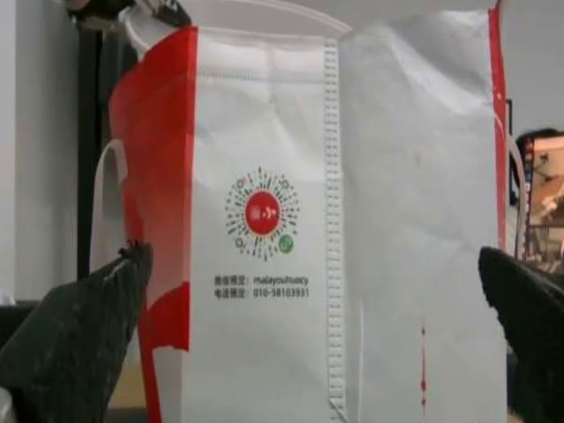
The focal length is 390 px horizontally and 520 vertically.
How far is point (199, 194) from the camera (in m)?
0.249
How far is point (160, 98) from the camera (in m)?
0.275
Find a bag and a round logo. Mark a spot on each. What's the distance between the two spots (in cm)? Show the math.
Bag: at (315, 182), depth ≈ 25.3 cm
Round logo: at (264, 212), depth ≈ 24.8 cm
Gap across the image ≈ 3.6 cm
Depth gap = 25.3 - 24.8 = 0.5 cm
Total distance = √(gap across the image² + depth gap²) = √(3.6² + 0.5²) = 3.6 cm
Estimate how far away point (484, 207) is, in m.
0.244
